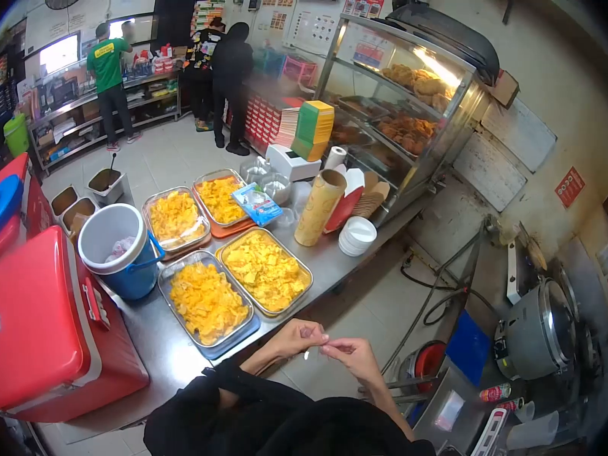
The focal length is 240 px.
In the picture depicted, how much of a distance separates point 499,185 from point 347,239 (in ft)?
4.683

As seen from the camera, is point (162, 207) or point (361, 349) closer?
point (361, 349)

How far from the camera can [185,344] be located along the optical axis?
0.540 meters

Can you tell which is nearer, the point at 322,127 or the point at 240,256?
the point at 240,256

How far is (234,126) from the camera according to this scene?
7.565 ft

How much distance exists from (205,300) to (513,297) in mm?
1635

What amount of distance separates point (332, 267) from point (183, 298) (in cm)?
56.2

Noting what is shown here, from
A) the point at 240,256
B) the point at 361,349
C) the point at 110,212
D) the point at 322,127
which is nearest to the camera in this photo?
the point at 361,349

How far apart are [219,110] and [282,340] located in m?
2.436

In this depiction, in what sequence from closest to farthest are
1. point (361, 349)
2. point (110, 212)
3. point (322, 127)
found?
point (361, 349)
point (110, 212)
point (322, 127)

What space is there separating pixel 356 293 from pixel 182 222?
4.285 ft

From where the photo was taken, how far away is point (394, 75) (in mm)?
689

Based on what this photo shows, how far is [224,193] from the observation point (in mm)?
906

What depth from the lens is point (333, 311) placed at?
1.606 metres

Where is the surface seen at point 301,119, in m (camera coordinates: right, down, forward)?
(-0.009, -0.447, 0.893)

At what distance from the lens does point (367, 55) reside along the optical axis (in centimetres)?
153.9

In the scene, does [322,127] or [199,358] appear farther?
[322,127]

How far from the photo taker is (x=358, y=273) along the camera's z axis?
66.99 inches

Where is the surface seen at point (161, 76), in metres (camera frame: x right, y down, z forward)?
(-1.643, -1.765, 1.912)

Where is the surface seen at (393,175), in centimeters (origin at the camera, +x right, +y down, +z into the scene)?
(41.4, -24.1, 100.7)

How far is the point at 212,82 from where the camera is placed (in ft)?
6.279

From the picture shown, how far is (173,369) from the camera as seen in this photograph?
494mm

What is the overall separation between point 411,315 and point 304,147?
4.852ft
